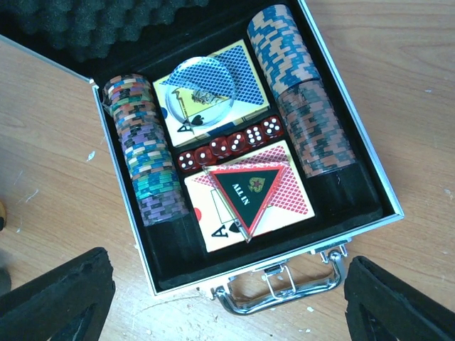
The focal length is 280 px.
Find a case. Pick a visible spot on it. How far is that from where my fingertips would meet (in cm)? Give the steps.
Where the fingertips would meet: pixel (231, 263), depth ≈ 9.6 cm
Case: pixel (354, 202), depth ≈ 22.1 cm
Forward = object depth - fingertip depth = 22.1 - 9.6 = 12.5 cm
Right of the fingertips ≈ 10.0 cm
Down from the fingertips ≈ -0.6 cm
Distance = √(forward² + right² + down²) = √(12.5² + 10.0² + (-0.6)²) = 16.0 cm
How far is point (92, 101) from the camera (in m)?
0.30
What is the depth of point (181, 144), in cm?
24.8
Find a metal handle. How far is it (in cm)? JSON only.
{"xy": [294, 293], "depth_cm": 22.2}
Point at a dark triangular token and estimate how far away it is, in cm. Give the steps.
Position in the image: (247, 188)
Edges: (246, 168), (251, 236)
Apparent span = √((251 - 246)² + (236 - 168)²) = 68 px
True span ≈ 5.3 cm
Distance = focal length · true span / apparent span = 280 · 5.3 / 68 = 21.8 cm
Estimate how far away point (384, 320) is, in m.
0.07
